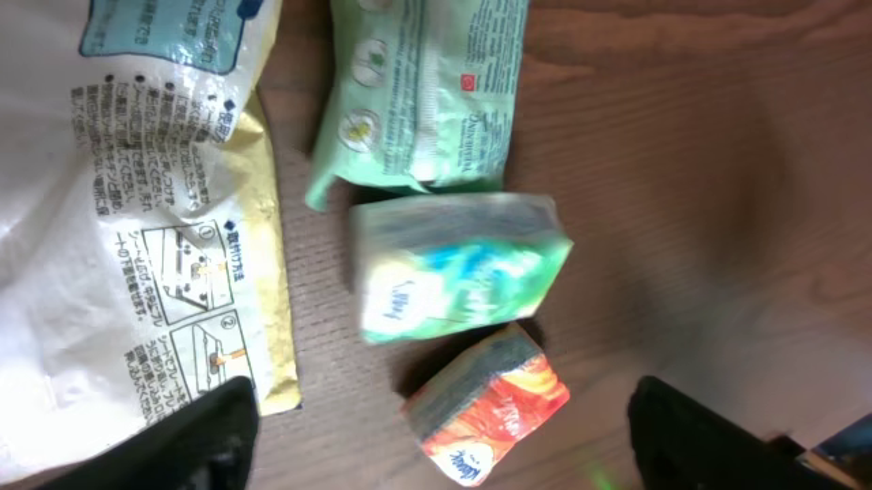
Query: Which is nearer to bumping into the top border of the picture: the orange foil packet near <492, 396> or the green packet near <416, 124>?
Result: the green packet
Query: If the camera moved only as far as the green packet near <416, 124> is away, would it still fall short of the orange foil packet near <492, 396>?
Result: yes
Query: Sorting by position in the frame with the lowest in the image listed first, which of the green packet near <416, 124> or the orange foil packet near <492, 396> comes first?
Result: the orange foil packet
